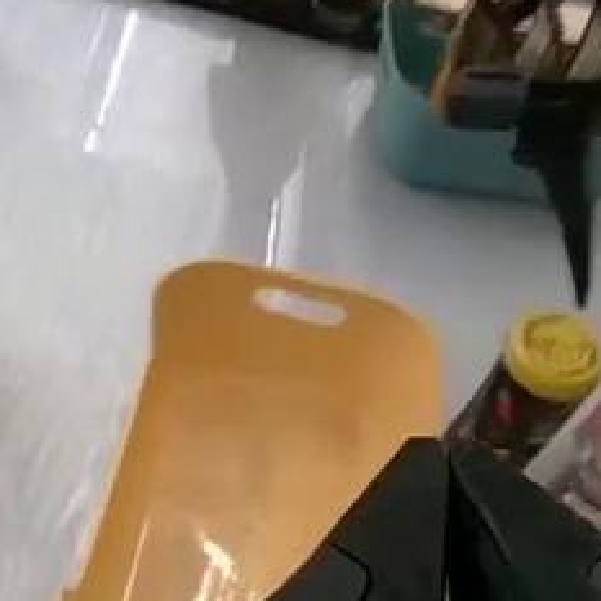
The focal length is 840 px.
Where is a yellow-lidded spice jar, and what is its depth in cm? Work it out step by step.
Pixel: (550, 367)
Opposite edges: (493, 366), (570, 413)
Apparent size = √((570 − 493)² + (413 − 366)²) = 90 px
Actual size ≈ 4.4 cm
Depth = focal length × actual size ÷ apparent size = 840 × 4.4 ÷ 90 = 41.1 cm
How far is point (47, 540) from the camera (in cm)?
39.2
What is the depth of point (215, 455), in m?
0.44
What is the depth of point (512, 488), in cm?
8.7
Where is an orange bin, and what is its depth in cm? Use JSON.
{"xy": [292, 390], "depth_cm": 47.2}
